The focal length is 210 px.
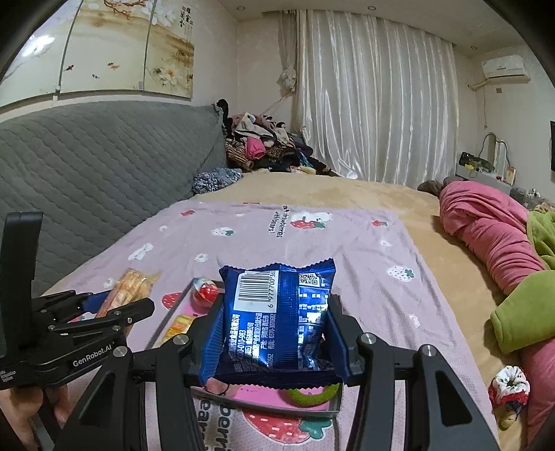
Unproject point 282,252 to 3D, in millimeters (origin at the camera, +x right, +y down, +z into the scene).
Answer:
(13, 70, 555)

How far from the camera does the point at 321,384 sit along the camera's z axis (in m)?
0.084

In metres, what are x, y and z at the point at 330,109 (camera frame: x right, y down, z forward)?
(0.596, -1.322, 2.118)

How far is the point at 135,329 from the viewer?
311 mm

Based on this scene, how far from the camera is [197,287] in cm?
36.9

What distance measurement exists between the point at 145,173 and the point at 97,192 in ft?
0.950

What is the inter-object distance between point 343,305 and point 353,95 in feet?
7.972

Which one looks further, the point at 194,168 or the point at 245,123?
the point at 245,123

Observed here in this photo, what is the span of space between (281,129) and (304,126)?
16.17 inches

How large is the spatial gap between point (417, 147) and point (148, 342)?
297.1 cm

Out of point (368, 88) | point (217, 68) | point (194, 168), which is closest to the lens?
point (194, 168)

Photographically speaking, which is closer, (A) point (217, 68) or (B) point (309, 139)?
(A) point (217, 68)

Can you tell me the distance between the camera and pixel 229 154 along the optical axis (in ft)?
5.507

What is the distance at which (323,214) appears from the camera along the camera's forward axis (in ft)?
2.608

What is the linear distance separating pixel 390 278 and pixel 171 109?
1.413 m

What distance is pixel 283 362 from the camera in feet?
0.261

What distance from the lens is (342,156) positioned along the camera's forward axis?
89.41 inches

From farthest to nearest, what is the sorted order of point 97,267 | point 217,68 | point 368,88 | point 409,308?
point 368,88 → point 217,68 → point 97,267 → point 409,308

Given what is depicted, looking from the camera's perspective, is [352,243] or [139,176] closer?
[352,243]

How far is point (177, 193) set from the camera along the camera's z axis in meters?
1.069

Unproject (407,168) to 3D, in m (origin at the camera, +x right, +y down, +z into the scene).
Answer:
(1.620, -0.750, 2.258)

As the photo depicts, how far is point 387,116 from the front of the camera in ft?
6.733

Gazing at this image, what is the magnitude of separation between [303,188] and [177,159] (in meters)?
0.738
